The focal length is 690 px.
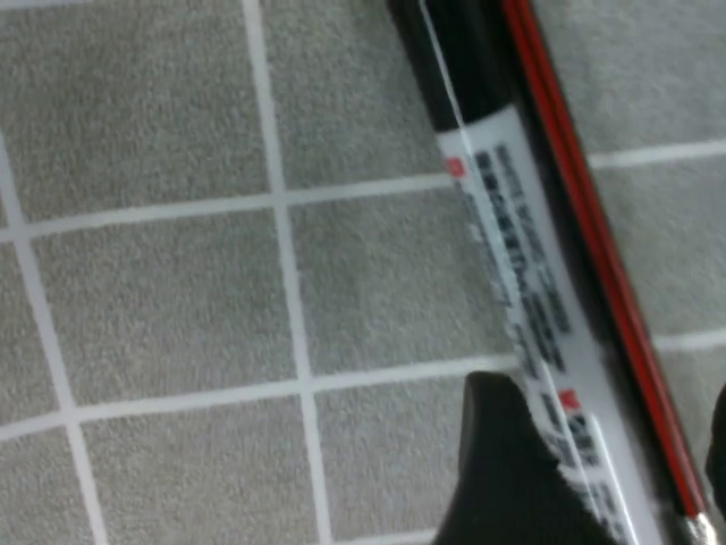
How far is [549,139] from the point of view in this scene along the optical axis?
0.396 ft

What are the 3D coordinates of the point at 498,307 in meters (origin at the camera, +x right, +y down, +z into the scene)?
(0.030, 0.005, 0.143)

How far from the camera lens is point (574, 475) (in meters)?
0.136

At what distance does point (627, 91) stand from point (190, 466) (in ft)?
0.383

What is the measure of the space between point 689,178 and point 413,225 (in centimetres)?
5.6

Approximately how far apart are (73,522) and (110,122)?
8.5 centimetres

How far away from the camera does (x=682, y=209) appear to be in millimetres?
139

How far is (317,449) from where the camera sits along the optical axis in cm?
14.8

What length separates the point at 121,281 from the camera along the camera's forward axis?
0.136 m

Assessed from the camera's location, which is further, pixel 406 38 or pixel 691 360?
pixel 691 360

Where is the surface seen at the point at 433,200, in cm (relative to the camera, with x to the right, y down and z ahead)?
(1.5, -1.6, 13.7)

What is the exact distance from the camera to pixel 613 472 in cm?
13.3

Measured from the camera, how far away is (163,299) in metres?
0.138

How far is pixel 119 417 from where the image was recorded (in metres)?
0.144

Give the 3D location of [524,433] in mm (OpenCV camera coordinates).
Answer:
(22, 20, 90)

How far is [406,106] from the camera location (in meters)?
0.132

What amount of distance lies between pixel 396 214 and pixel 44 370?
0.255 ft

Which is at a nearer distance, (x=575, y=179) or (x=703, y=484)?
(x=575, y=179)

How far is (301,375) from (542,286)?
5.3 centimetres

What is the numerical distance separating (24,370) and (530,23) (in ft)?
0.384
